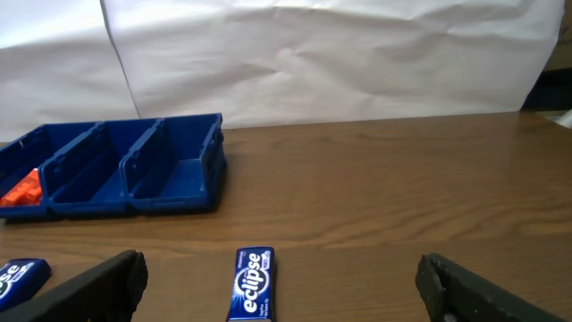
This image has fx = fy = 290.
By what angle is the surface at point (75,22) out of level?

85°

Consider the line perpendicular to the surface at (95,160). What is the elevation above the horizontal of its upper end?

2°

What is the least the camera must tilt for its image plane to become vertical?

30°

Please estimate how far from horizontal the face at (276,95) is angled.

88°

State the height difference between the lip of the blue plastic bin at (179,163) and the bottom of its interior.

3.0 inches

